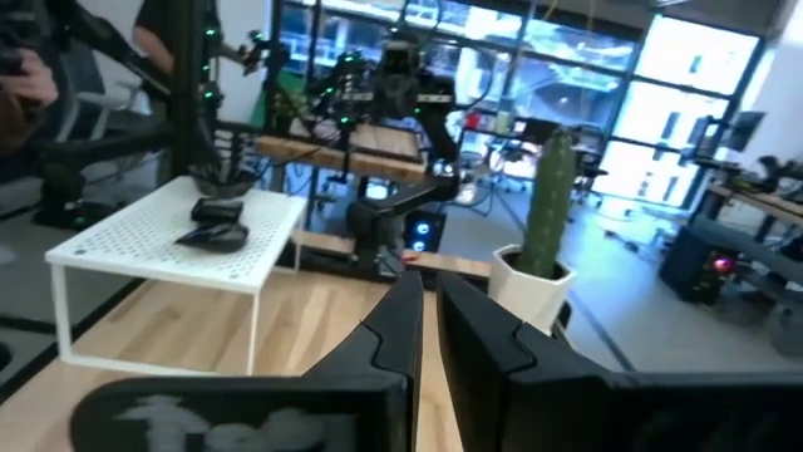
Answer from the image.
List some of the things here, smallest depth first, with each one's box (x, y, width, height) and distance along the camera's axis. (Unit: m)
1. white perforated metal stand: [45, 177, 261, 198]; 0.501 m
2. black plastic object: [176, 223, 72, 31]; 0.507 m
3. black plastic object: [191, 198, 52, 25]; 0.564 m
4. black plastic object: [189, 166, 69, 34]; 0.643 m
5. green cactus: [514, 129, 62, 150]; 0.657 m
6. white plant pot: [488, 245, 88, 89]; 0.678 m
7. wooden workbench: [0, 272, 462, 180]; 0.680 m
8. wooden workbench: [708, 183, 95, 43]; 2.853 m
9. black computer tower: [659, 226, 80, 79]; 3.056 m
10. computer monitor: [723, 112, 42, 40]; 3.602 m
11. computer monitor: [521, 118, 40, 28]; 4.377 m
12. black office chair: [572, 126, 37, 82]; 4.827 m

